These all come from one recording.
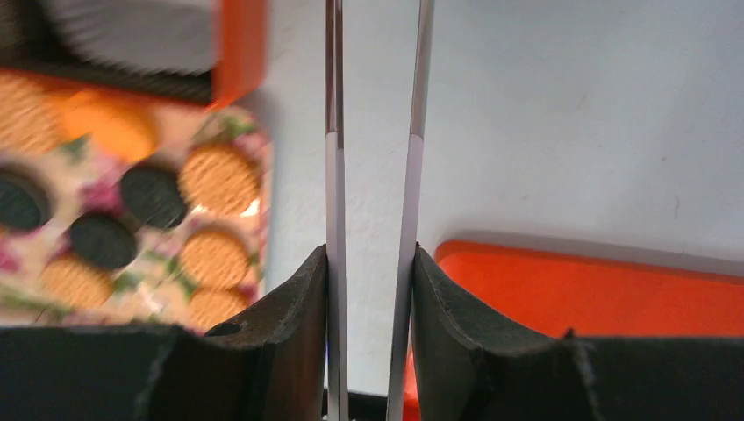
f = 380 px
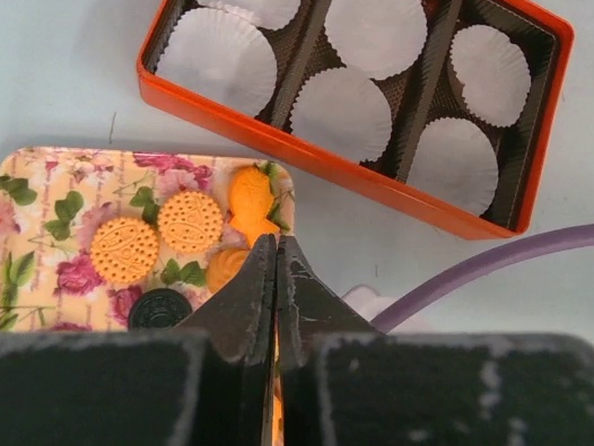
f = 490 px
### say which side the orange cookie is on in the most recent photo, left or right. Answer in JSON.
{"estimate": "left"}

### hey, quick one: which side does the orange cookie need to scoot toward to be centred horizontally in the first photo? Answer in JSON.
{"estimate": "right"}

